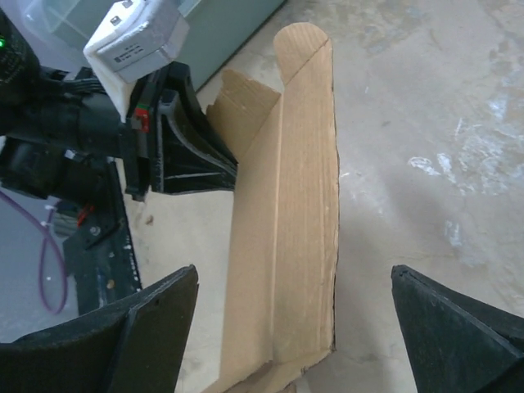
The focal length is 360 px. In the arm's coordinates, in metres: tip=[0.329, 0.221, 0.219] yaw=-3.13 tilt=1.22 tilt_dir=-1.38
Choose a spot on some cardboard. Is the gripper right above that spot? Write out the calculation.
Cardboard: pixel (274, 127)
Going straight down, the gripper lands at: (304, 268)
Gap right in the image ≈ -0.040 m
Gap up in the image ≈ 0.105 m
Image right, in the arm's axes = (cos(yaw), sin(yaw)) = (cos(-3.13), sin(-3.13)) = (-1.000, -0.012)
Image up, in the arm's axes = (-sin(yaw), cos(yaw)) = (0.012, -1.000)
Move = gap right × image right + gap up × image up = -0.040 × (-1.000, -0.012) + 0.105 × (0.012, -1.000) = (0.041, -0.105) m
Goal = tip + move = (0.329, 0.221) + (0.041, -0.105) = (0.370, 0.116) m
Distance to move = √(0.041² + (-0.105)²) = 0.113 m
Lined up (within 0.02 m)? 0.113 ≥ 0.02, so no
